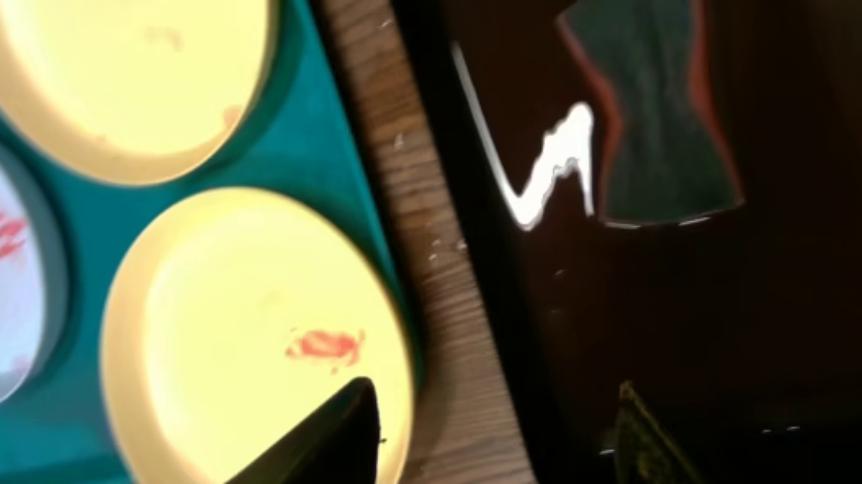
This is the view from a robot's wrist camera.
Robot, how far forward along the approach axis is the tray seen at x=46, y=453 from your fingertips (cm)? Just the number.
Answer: 17.7
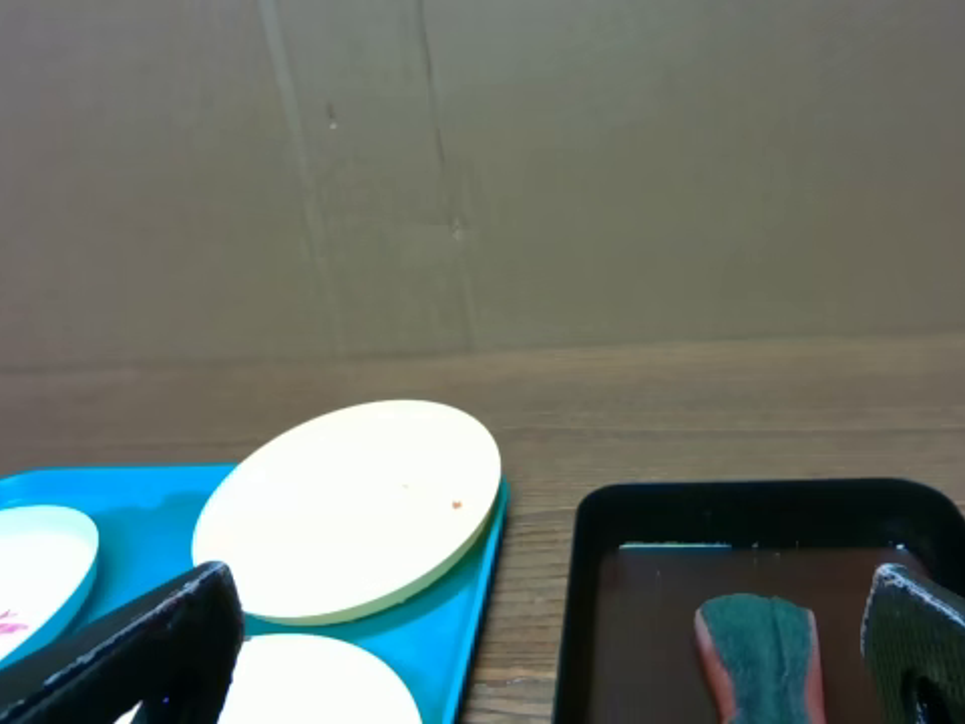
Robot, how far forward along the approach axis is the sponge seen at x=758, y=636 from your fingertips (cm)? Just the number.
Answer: 12.9
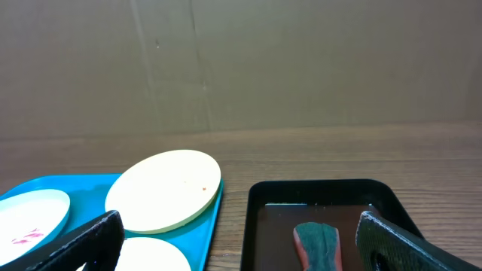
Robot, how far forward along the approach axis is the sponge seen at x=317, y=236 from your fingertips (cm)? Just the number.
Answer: 13.1
